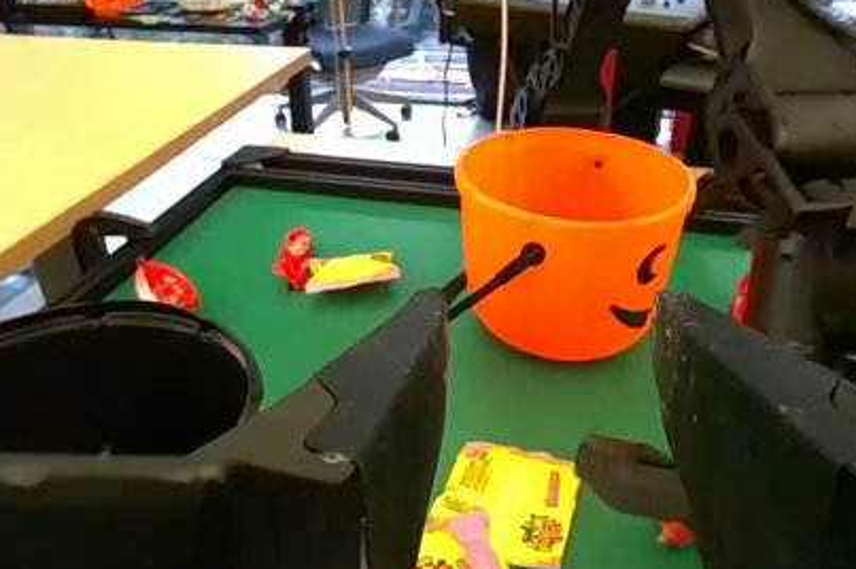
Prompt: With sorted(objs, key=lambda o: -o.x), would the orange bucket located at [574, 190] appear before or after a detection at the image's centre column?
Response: before

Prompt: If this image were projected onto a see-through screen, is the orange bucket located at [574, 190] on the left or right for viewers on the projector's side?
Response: right

